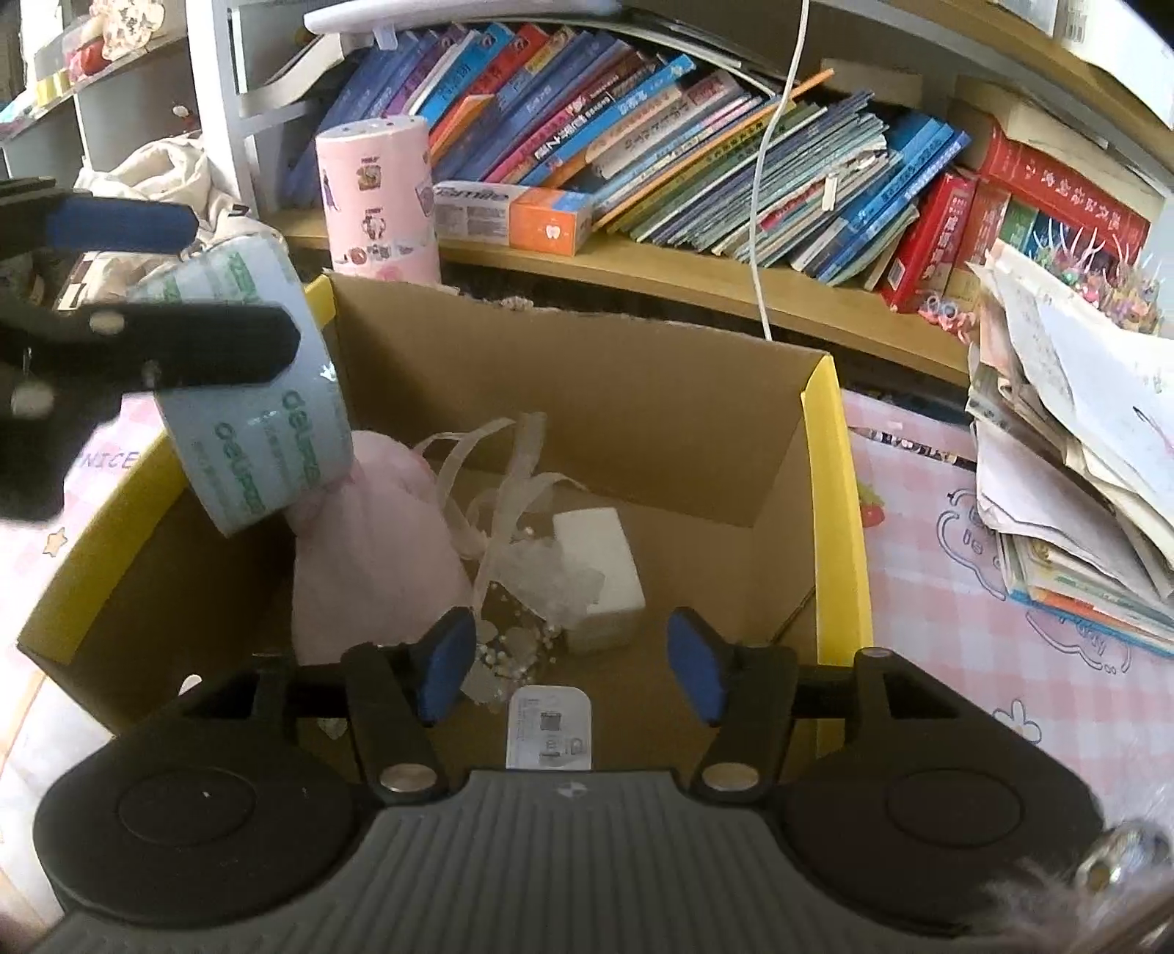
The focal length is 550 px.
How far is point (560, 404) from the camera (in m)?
0.261
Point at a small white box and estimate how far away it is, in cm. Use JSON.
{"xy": [593, 538], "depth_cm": 23.5}
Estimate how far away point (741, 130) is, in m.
0.345
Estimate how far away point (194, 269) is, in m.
0.106
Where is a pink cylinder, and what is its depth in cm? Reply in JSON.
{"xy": [373, 164], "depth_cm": 30.2}
